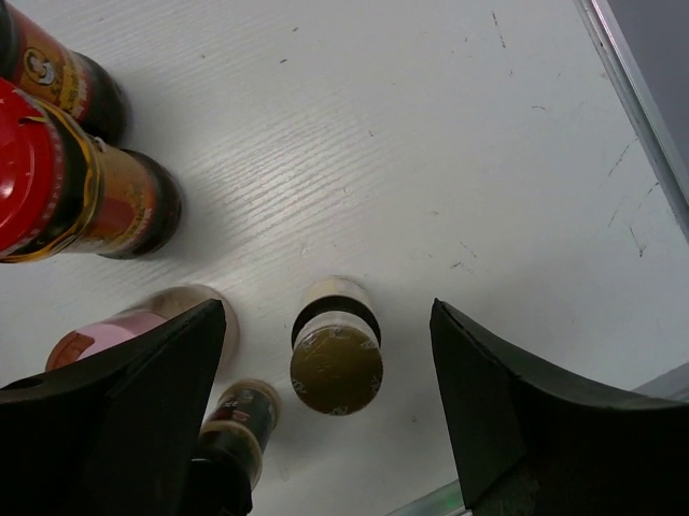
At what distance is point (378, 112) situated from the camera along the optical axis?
0.895 ft

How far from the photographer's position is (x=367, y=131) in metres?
0.273

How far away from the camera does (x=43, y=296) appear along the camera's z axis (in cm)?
27.0

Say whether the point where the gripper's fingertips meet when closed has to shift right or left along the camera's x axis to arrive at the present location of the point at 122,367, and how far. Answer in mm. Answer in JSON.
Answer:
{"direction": "left", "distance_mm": 39}

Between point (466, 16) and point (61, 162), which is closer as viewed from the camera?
point (61, 162)

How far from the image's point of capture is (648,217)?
0.279m

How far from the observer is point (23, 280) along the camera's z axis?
0.269m

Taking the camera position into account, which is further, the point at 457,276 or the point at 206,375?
the point at 457,276

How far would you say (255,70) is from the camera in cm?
27.0

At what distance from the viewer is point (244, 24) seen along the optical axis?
0.884ft

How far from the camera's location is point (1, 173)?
0.438 feet

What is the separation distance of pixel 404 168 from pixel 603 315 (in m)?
0.166

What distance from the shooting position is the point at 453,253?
27.6 cm

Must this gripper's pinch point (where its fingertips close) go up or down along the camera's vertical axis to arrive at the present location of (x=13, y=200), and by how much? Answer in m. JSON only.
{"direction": "up", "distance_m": 0.037}

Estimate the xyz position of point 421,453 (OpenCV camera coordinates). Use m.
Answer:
(0.051, 0.125, 0.278)

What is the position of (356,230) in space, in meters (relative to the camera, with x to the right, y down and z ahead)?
(0.008, -0.022, 0.274)

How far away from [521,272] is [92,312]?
28.2cm

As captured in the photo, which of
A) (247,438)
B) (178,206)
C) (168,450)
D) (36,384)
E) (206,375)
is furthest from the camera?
(178,206)

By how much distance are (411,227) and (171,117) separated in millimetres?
170

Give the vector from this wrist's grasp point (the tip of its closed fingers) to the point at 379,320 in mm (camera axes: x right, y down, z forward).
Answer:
(29, 20, 126)

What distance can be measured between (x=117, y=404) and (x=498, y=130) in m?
0.269

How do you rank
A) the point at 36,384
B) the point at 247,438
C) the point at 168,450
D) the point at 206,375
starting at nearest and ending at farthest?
the point at 36,384 → the point at 168,450 → the point at 206,375 → the point at 247,438

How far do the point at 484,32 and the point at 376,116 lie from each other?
91 mm

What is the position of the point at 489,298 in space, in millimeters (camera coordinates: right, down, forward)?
(95, 22, 277)

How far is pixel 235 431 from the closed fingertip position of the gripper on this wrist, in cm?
9.0

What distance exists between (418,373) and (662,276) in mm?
177
